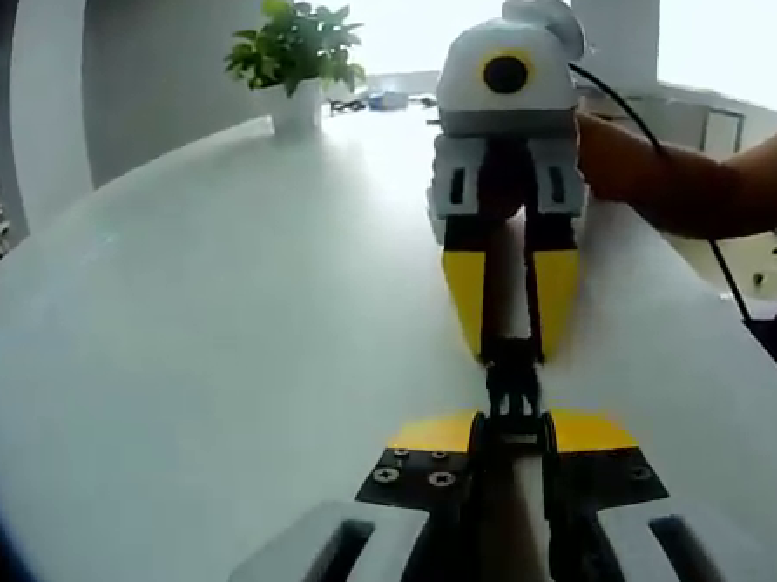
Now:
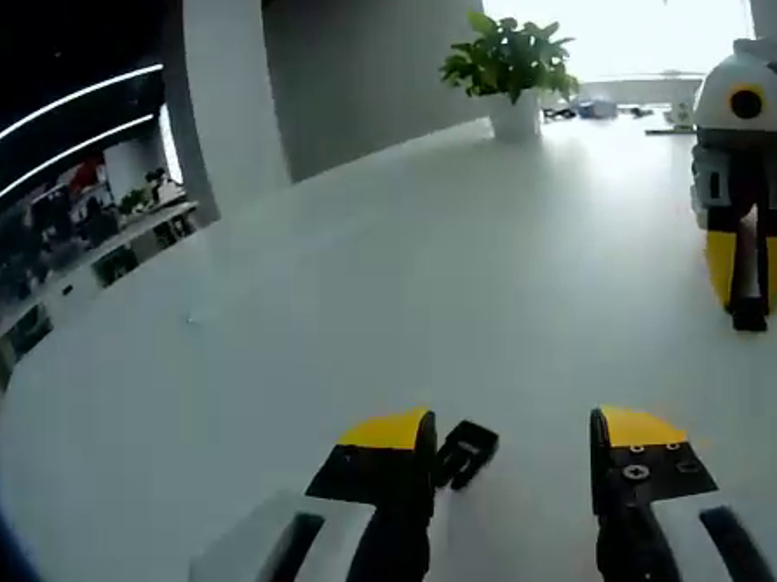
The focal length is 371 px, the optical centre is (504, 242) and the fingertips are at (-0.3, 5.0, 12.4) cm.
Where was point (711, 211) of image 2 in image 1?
[451, 223]
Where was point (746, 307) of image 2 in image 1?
[510, 353]
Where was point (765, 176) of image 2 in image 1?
[534, 169]
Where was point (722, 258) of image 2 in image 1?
[466, 288]
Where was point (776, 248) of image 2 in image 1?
[548, 266]
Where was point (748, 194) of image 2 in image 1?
[505, 196]
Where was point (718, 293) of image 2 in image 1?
[467, 336]
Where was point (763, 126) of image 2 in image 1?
[530, 102]
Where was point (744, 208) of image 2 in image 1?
[507, 210]
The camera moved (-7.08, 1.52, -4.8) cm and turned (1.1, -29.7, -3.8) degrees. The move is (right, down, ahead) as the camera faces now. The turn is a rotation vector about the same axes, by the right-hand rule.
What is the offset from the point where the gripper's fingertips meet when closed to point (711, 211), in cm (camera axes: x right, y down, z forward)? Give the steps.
Same point in image 1: (451, 223)
Lens distortion: too large to triangulate
Depth by eye ~ 22.1 cm
Right of the camera ~ 13.9 cm
Down from the camera ~ -2.1 cm
From the fingertips = (right, down, depth) - fingertips = (13.9, -2.1, 22.1) - (-0.3, 5.0, 12.4) = (14.2, -7.1, 9.7) cm
Between the fingers? no
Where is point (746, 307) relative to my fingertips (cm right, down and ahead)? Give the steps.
Same point in image 1: (510, 353)
Lens distortion: too large to triangulate
Depth by eye ~ 18.1 cm
Right of the camera ~ 14.2 cm
Down from the camera ~ 3.8 cm
From the fingertips = (right, down, depth) - fingertips = (14.2, 3.8, 18.1) - (-0.3, 5.0, 12.4) = (14.5, -1.2, 5.7) cm
Between the fingers? no
